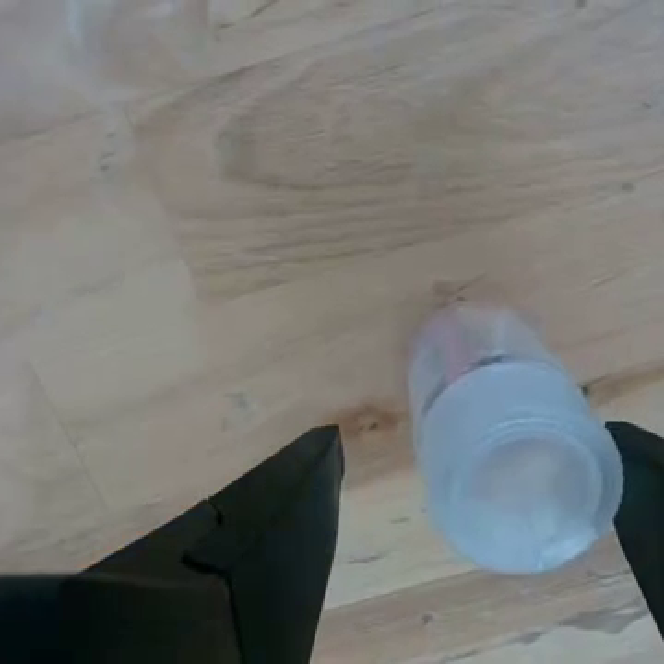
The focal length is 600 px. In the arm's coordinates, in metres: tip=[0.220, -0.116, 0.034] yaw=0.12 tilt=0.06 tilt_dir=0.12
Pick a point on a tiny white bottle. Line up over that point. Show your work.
Tiny white bottle: at (509, 463)
Where the gripper would land: (473, 442)
Offset right in the image ≈ 0.003 m
Offset up in the image ≈ 0.007 m (as if seen from straight overhead; perspective puts the point's pixel below the landing spot)
Image right, in the arm's axes = (cos(yaw), sin(yaw)) = (cos(0.12), sin(0.12)) = (0.993, 0.120)
Image up, in the arm's axes = (-sin(yaw), cos(yaw)) = (-0.120, 0.993)
Move = offset right · image right + offset up · image up = 0.003 · (0.993, 0.120) + 0.007 · (-0.120, 0.993) = (0.002, 0.007) m
New position = tip + move = (0.220, -0.116) + (0.002, 0.007) = (0.222, -0.109) m
Length of the move = √(0.002² + 0.007²) = 0.007 m
Lined up before moving (within 0.02 m)? 0.007 < 0.02, so yes
